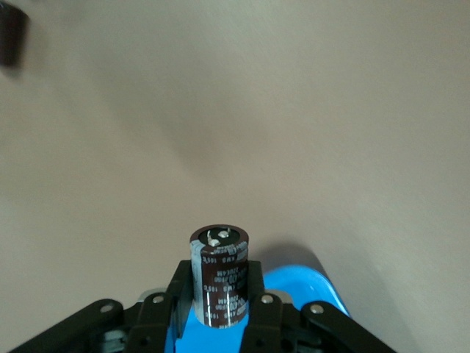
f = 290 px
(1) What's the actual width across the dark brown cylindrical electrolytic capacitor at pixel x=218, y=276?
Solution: About 2.7 cm
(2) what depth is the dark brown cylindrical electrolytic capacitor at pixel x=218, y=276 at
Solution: About 13.5 cm
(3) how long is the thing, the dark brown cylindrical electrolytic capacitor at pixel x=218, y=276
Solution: About 5.2 cm
